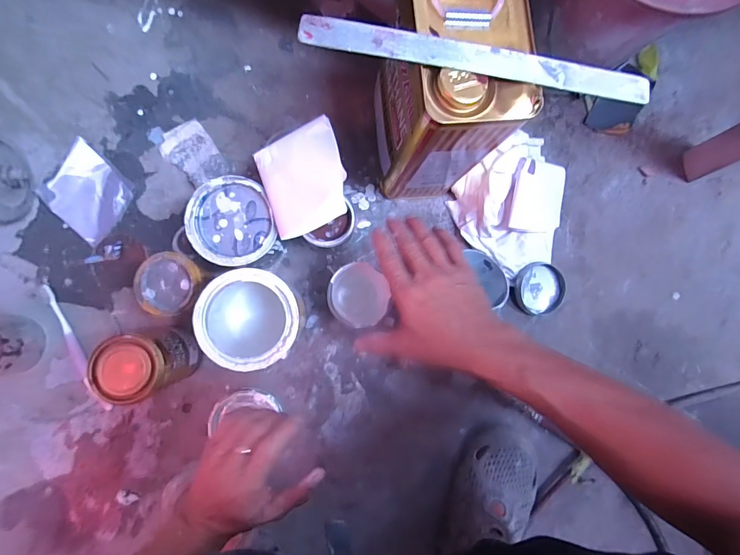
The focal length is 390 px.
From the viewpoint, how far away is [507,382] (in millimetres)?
326

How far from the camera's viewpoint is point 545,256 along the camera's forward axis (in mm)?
583

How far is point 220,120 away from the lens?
0.556 metres

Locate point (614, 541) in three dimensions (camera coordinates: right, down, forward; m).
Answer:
(0.366, 0.394, 0.576)

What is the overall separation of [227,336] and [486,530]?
41.7 centimetres

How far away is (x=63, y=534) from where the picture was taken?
19.84 inches

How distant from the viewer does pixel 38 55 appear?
1.758 feet

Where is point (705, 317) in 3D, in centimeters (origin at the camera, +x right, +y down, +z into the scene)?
(55.1, 6.5, 62.9)

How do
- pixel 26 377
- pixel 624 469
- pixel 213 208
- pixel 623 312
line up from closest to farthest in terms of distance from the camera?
pixel 624 469 < pixel 213 208 < pixel 26 377 < pixel 623 312

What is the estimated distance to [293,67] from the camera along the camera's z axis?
56.7cm

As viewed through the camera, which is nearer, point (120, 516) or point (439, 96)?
point (439, 96)

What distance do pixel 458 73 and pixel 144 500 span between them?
0.630 meters

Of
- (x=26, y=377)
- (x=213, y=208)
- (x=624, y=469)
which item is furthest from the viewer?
(x=26, y=377)

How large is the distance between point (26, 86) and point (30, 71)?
2.3cm

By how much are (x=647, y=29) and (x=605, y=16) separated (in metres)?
0.055

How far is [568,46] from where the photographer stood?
1.654 feet

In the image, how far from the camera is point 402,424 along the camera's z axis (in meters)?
0.552

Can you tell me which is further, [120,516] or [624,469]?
[120,516]

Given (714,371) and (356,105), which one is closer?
(356,105)

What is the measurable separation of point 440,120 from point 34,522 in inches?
26.77

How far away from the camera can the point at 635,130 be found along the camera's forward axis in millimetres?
637

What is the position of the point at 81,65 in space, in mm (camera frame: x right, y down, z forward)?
(-401, -294, 541)

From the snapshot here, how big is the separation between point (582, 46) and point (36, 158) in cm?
74.2
